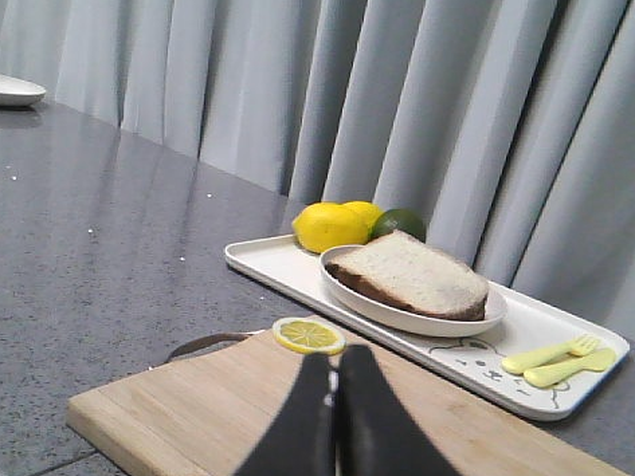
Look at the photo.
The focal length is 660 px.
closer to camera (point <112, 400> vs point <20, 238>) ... point <112, 400>
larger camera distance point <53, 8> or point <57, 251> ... point <53, 8>
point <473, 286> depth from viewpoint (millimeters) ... 626
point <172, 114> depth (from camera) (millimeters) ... 1182
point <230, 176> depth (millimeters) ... 1084
